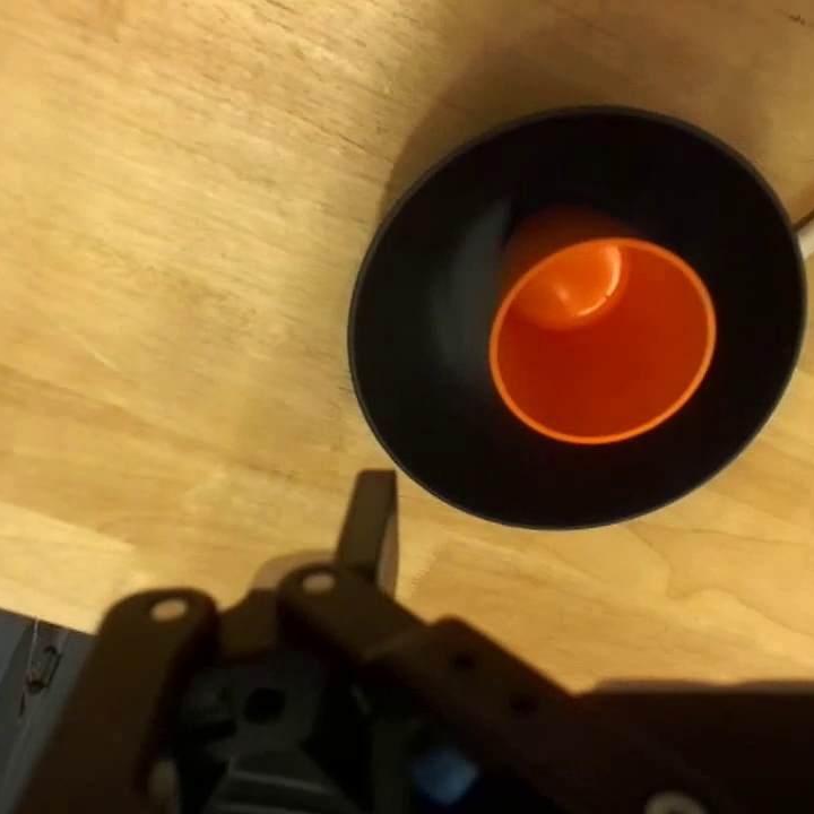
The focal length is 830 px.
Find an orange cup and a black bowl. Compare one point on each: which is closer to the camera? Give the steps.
Orange cup: at (604, 329), depth ≈ 35.7 cm
Black bowl: at (624, 162), depth ≈ 31.3 cm
Compare the depths: 31.3 < 35.7
Closer: black bowl
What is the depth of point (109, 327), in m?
0.368
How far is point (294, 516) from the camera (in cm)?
42.6
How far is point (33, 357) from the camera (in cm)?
37.4
